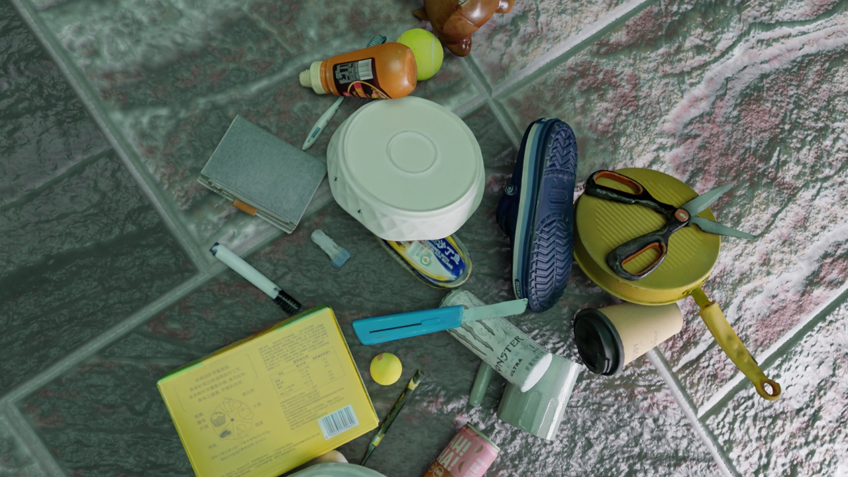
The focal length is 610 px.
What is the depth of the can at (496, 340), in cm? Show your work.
Opposite edges: (442, 299), (542, 376)
Actual span ≈ 15.6 cm
Span in the image = √((542 - 442)² + (376 - 299)²) = 126 px
Distance = focal length · actual span / span in the image = 610 · 15.6 / 126 = 75.5 cm
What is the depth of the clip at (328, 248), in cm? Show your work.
Opposite edges: (313, 231), (345, 262)
Actual span ≈ 5.7 cm
Span in the image = √((345 - 313)² + (262 - 231)²) = 45 px
Distance = focal length · actual span / span in the image = 610 · 5.7 / 45 = 77.3 cm
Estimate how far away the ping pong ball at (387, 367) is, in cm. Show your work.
Opposite edges: (385, 352), (385, 385)
Actual span ≈ 4.2 cm
Span in the image = 385 - 352 = 33 px
Distance = focal length · actual span / span in the image = 610 · 4.2 / 33 = 77.6 cm
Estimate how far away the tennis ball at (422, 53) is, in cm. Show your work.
Opposite edges: (408, 30), (433, 76)
Actual span ≈ 6.8 cm
Span in the image = √((433 - 408)² + (76 - 30)²) = 52 px
Distance = focal length · actual span / span in the image = 610 · 6.8 / 52 = 79.8 cm
